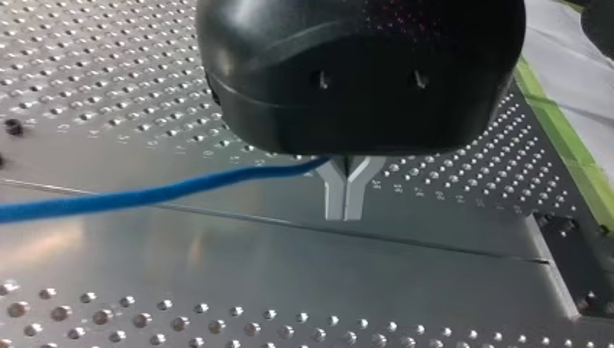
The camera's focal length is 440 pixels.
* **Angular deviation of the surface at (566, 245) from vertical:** 88 deg
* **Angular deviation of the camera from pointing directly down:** 47 deg
